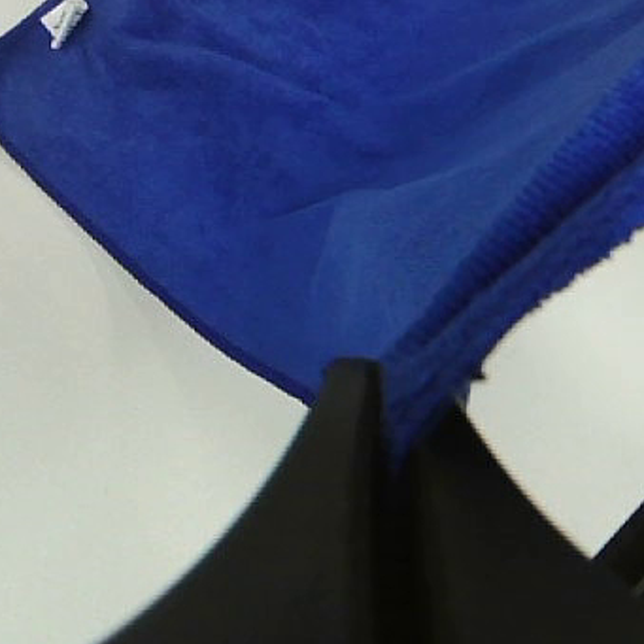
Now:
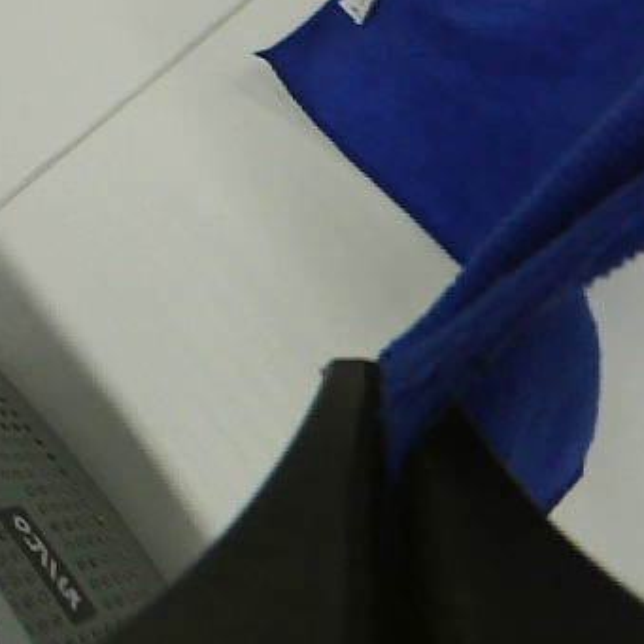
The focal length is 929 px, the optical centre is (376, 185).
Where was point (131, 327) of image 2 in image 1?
out of view
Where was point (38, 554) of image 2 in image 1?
out of view
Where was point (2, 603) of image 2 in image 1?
out of view
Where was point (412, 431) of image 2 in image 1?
on the gripper
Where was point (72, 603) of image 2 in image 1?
out of view
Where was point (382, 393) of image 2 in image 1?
on the gripper
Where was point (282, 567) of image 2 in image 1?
on the gripper
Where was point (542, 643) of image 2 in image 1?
on the gripper
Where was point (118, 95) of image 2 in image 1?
out of view
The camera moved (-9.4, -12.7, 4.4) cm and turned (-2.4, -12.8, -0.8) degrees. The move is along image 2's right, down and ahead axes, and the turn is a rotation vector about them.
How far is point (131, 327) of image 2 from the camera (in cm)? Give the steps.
In image 1: out of view, so can't triangulate
Depth ≈ 51.0 cm
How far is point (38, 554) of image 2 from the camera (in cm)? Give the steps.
In image 1: out of view, so can't triangulate
Depth ≈ 37.1 cm
